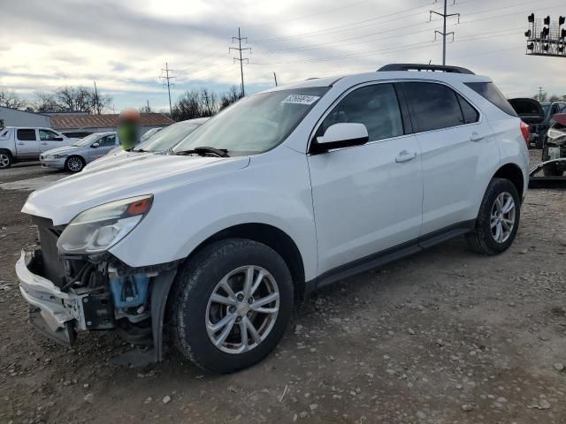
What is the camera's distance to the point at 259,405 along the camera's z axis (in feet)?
7.91

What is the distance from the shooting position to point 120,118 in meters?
10.8

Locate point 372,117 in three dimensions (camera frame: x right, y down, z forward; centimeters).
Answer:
(70, -74, 347)

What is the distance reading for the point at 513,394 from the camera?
240 centimetres

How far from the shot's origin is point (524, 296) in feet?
12.0

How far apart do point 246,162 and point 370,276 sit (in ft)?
6.67

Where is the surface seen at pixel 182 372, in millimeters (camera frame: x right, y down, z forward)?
(-627, 1003, 2777)

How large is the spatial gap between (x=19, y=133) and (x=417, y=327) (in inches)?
831

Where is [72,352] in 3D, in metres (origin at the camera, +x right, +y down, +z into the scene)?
(-1.47, 0.98, 3.10)

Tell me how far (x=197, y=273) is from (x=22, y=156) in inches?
812

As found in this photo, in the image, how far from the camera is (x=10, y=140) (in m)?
19.3

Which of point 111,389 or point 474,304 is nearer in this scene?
point 111,389

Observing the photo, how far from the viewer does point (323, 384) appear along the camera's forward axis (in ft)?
8.44

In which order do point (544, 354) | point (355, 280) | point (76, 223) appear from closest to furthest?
point (76, 223), point (544, 354), point (355, 280)

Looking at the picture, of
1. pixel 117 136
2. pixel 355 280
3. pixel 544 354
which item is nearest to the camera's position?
pixel 544 354

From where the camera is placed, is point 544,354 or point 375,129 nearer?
point 544,354

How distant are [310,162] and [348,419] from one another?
5.09 feet

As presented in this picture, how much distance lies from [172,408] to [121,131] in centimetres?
934

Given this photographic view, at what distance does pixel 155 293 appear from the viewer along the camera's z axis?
2350 mm

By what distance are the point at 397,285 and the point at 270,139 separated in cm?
185

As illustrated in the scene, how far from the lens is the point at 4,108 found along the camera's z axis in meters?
50.9

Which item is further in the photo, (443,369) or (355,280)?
(355,280)

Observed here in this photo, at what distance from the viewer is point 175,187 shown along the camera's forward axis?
2449 mm
